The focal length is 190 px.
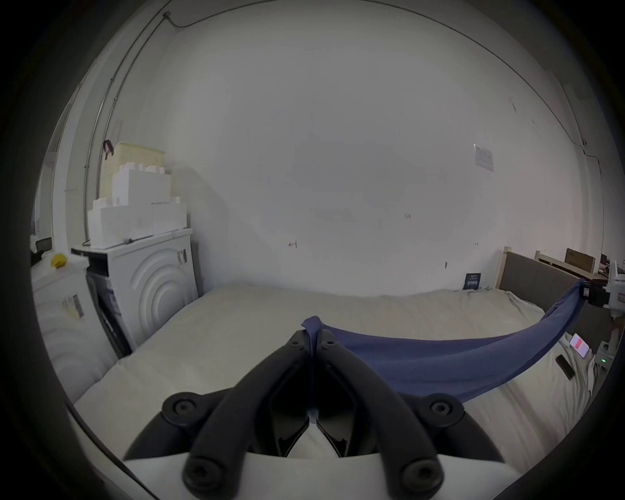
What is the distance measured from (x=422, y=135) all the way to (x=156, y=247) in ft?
5.029

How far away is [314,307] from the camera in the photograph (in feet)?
2.784

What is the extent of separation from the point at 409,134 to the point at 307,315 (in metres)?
1.121

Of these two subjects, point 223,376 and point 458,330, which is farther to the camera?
point 458,330

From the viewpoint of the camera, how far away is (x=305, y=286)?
106.0 centimetres

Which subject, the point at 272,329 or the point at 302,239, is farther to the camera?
the point at 302,239

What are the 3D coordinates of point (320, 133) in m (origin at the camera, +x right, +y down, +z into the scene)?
(0.042, -0.634, 0.872)

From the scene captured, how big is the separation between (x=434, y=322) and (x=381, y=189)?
2.374 ft

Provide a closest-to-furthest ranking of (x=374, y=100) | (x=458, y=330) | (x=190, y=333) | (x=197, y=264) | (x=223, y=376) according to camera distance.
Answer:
(x=223, y=376)
(x=190, y=333)
(x=458, y=330)
(x=374, y=100)
(x=197, y=264)

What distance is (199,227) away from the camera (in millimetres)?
1016

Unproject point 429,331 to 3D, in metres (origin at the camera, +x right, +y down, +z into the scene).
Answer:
(0.480, 0.335, 0.617)

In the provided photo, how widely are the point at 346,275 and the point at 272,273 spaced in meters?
0.428

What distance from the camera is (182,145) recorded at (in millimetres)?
902

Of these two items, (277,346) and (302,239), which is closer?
(277,346)

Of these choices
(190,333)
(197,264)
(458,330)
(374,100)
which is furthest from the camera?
(197,264)

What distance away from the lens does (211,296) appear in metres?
0.835

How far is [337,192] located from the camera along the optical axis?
942 millimetres

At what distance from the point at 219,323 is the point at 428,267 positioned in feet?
3.833

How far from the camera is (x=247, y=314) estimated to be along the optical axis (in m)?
0.729

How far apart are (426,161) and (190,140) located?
1.482m

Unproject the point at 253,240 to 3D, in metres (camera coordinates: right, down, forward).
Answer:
(-0.340, -0.061, 1.018)

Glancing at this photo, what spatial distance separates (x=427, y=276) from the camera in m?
1.021

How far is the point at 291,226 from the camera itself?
99.2 centimetres
